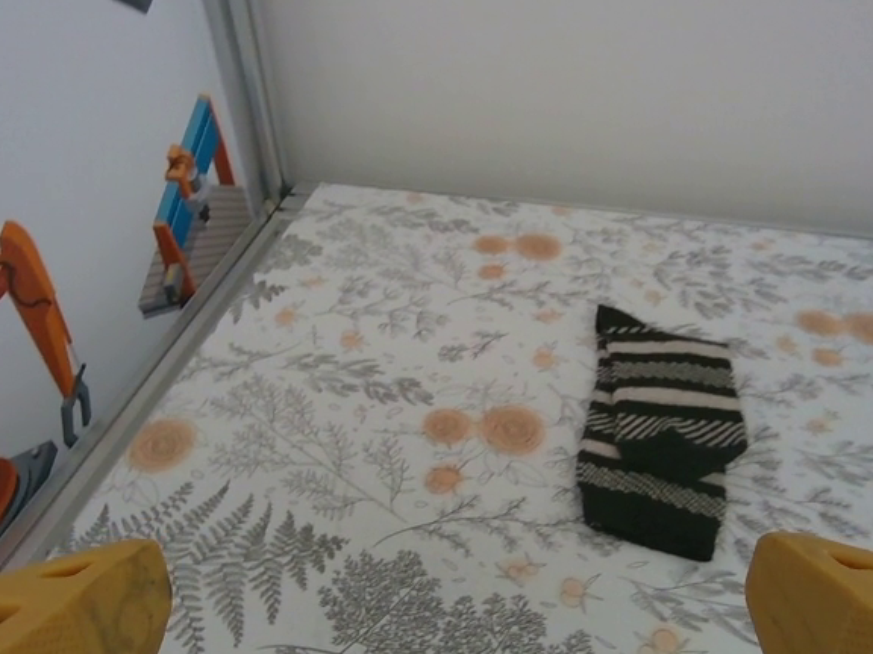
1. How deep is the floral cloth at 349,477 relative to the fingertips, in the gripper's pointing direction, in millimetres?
214 mm
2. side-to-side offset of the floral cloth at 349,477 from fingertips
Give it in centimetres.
6.1 cm left
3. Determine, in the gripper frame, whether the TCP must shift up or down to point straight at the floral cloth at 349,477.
down
